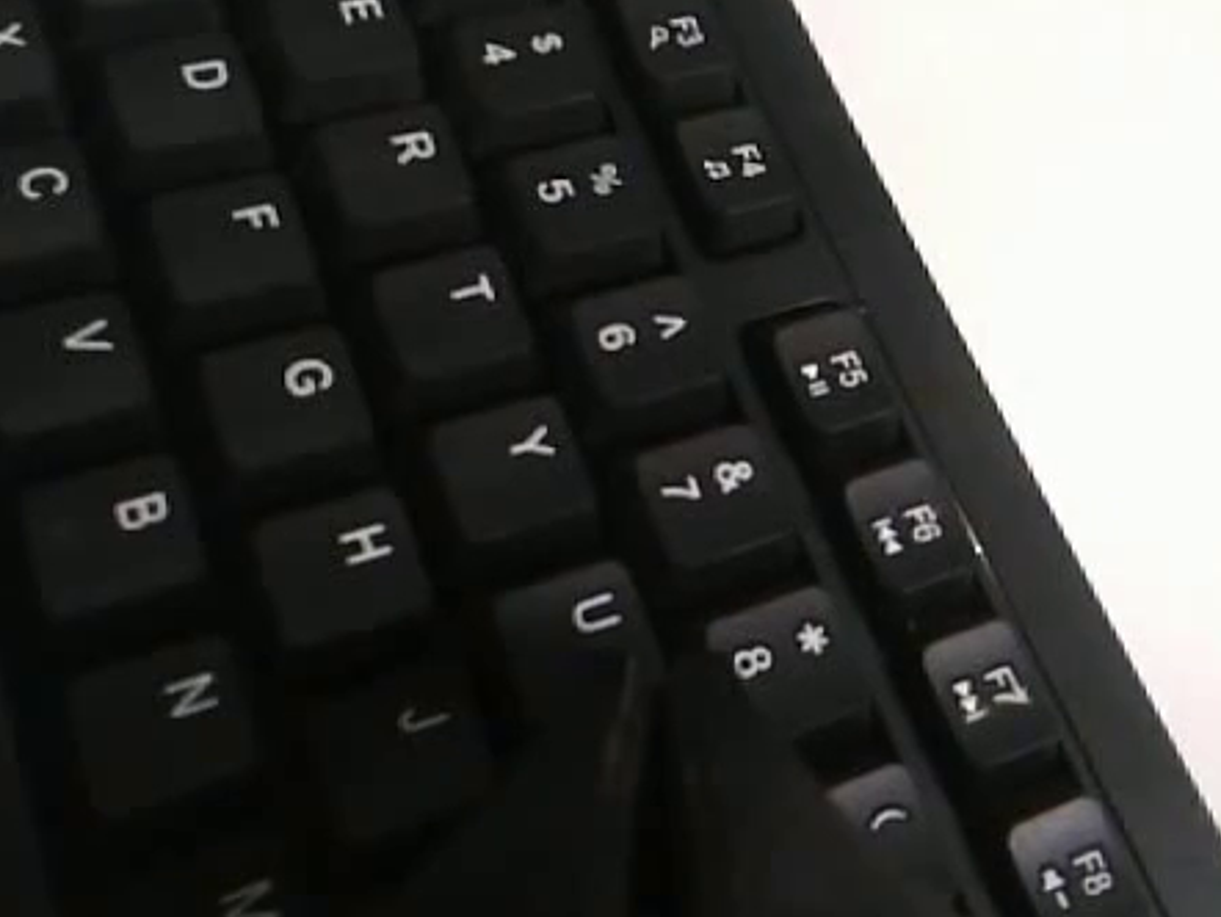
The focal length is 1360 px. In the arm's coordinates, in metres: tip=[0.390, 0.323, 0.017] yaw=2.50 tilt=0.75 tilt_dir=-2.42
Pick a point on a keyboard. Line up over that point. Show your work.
Keyboard: at (346, 302)
Spot straight below the gripper: (631, 834)
Error right in the image ≈ -0.031 m
Error up in the image ≈ 0.054 m
Image right, in the arm's axes = (cos(yaw), sin(yaw)) = (cos(2.50), sin(2.50)) = (-0.801, 0.598)
Image up, in the arm's axes = (-sin(yaw), cos(yaw)) = (-0.598, -0.801)
Move = error right × image right + error up × image up = -0.031 × (-0.801, 0.598) + 0.054 × (-0.598, -0.801) = (-0.007, -0.062) m
Goal = tip + move = (0.390, 0.323) + (-0.007, -0.062) = (0.383, 0.261) m
Distance to move = √((-0.007)² + (-0.062)²) = 0.062 m
Lined up before the move (within 0.02 m)? 0.062 ≥ 0.02, so no
